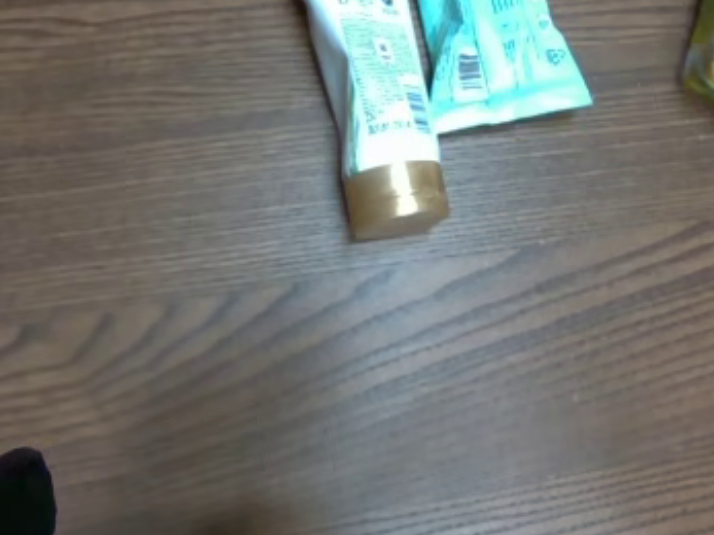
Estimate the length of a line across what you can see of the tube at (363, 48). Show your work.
Real size: about 4.7 cm
Edges: (320, 61), (413, 35)
Size in the image = sqrt((413 - 320)^2 + (61 - 35)^2) = 97 px
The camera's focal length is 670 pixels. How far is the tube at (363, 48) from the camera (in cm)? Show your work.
Distance from the camera = focal length * real size / size in the image = 670 * 4.7 / 97 = 32.5 cm
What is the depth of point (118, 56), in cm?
34.4
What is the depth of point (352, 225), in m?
0.330
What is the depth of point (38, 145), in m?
0.336
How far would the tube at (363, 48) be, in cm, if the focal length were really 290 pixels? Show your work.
Distance from the camera = focal length * real size / size in the image = 290 * 4.7 / 97 = 14.1 cm
